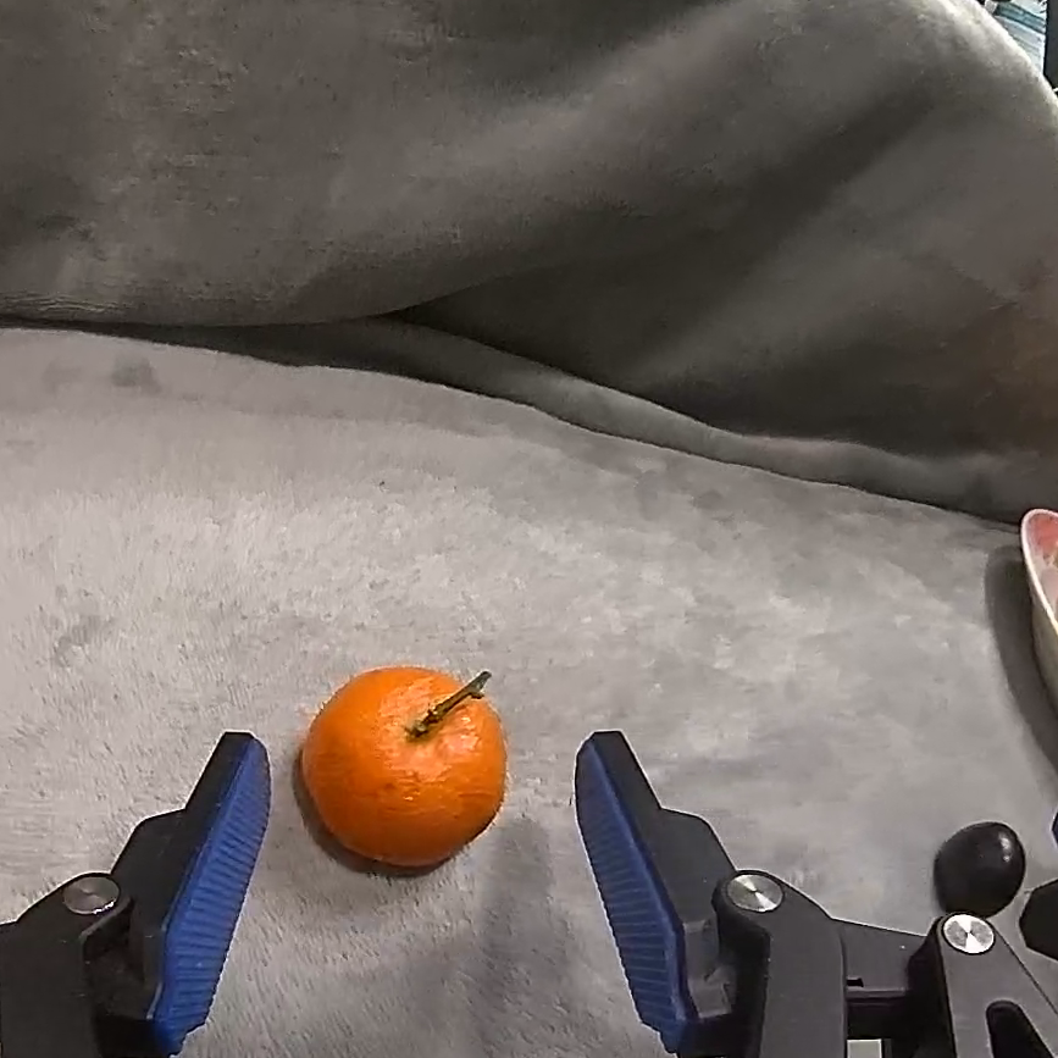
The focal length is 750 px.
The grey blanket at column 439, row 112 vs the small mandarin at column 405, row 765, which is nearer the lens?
The small mandarin is closer.
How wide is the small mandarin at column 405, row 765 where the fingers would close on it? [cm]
Around 3.7 cm, I'd say.
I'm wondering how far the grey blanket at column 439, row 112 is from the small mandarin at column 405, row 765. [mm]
It comes to 163 mm.
